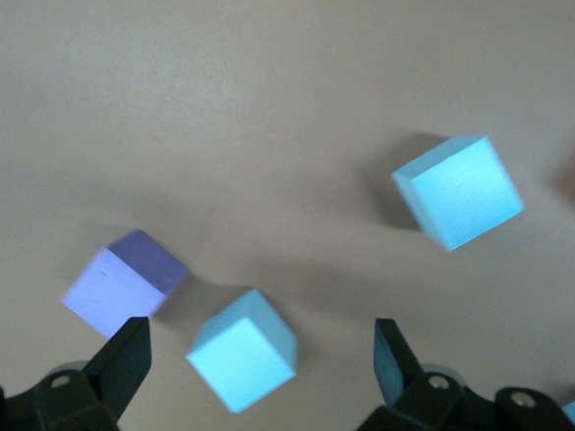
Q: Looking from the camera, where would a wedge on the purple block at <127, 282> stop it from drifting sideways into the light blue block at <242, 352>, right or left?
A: Right.
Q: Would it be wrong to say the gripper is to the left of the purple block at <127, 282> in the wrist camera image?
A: Yes.
